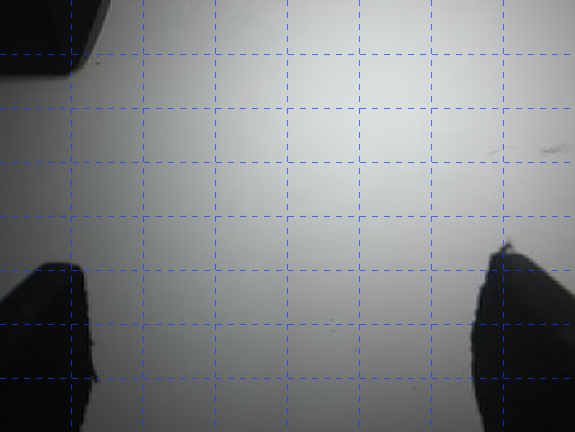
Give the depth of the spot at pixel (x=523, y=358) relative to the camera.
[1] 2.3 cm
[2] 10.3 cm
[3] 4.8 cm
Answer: [2] 10.3 cm
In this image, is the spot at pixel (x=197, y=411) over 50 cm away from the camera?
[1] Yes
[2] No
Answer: [2] No
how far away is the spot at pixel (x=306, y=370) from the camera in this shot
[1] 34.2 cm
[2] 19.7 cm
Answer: [1] 34.2 cm
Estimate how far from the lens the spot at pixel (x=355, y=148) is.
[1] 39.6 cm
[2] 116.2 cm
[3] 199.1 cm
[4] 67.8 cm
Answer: [1] 39.6 cm
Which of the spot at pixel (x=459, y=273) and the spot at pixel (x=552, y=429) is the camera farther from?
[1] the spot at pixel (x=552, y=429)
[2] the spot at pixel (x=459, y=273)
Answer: [2] the spot at pixel (x=459, y=273)
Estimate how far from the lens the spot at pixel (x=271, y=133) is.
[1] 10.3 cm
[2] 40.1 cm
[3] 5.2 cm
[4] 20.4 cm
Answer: [2] 40.1 cm
